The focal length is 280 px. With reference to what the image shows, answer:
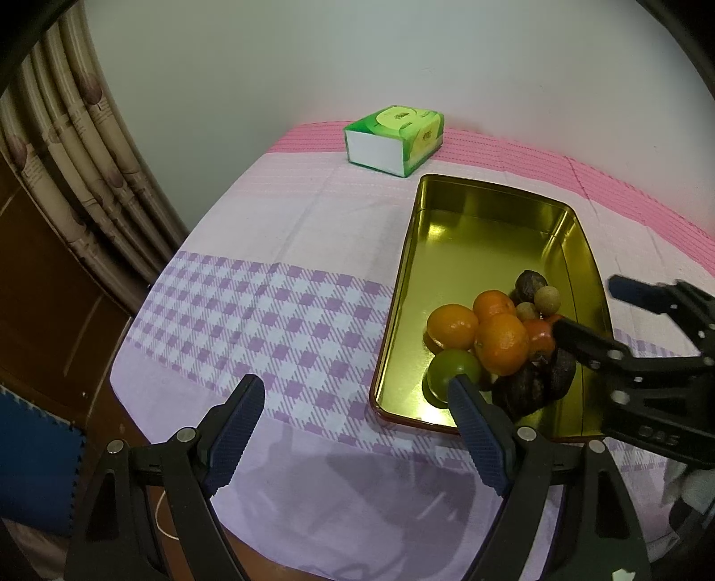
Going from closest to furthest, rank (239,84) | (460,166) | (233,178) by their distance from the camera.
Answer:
(460,166)
(239,84)
(233,178)

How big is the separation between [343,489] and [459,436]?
0.290ft

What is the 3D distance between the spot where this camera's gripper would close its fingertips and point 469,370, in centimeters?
7.9

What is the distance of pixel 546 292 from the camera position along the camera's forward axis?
0.18 m

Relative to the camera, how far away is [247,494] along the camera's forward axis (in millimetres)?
159

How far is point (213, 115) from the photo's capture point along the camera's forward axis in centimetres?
51.0

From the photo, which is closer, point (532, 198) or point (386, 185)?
point (532, 198)

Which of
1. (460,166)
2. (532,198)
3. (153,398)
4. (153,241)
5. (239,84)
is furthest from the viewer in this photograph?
(153,241)

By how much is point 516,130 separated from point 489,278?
1.221ft

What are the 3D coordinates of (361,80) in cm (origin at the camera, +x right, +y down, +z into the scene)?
(1.0, -42.0, 39.3)

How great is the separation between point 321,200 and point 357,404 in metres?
0.24

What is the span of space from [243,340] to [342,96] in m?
0.49

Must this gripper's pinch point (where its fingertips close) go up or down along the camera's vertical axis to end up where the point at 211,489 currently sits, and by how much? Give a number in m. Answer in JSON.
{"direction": "down", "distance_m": 0.018}

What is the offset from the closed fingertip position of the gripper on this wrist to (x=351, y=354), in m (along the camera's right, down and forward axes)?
(-0.003, 0.004, 0.082)

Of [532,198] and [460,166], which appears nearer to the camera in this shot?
[532,198]

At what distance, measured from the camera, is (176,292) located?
0.27m

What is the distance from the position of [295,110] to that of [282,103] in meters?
0.04

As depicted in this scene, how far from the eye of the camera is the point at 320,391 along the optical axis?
7.82 inches

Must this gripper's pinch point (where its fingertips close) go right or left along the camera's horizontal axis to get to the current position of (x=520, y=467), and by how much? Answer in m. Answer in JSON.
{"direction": "right", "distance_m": 0.046}

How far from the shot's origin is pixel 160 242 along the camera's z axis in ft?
2.85

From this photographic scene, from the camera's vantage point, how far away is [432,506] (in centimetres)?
14.5

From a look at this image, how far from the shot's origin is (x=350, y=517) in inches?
5.80

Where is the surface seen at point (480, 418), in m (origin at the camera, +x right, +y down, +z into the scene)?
(0.041, 0.038, 0.079)

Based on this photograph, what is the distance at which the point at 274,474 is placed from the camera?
0.550 ft

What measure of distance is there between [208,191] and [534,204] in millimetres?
891

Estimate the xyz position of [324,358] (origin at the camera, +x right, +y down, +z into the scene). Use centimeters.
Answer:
(-2.4, 4.2, 21.2)

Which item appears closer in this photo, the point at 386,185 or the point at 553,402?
the point at 553,402
